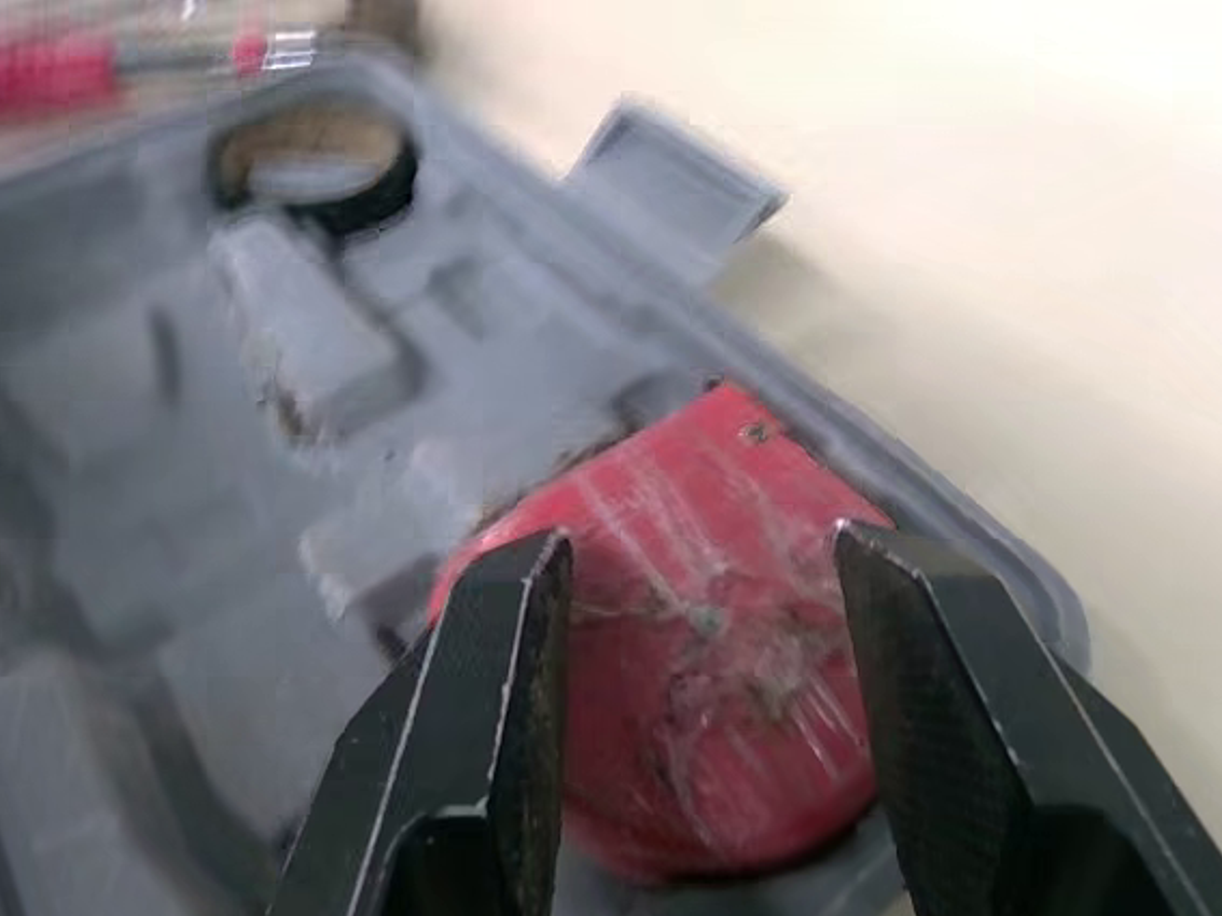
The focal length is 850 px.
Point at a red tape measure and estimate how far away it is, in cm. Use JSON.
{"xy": [684, 699], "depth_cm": 9.4}
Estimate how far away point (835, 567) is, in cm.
10.3
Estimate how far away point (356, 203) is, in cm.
17.4
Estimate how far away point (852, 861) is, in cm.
9.3
